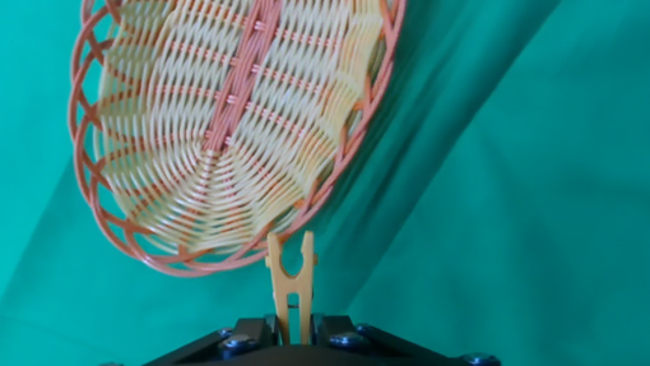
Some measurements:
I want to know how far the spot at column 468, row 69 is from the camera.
about 276 mm
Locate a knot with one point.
I don't see a knot.
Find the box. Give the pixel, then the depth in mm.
I can't tell, because I don't see any box.
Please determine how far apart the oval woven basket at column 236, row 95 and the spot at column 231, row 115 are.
about 11 mm
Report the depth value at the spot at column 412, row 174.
about 290 mm
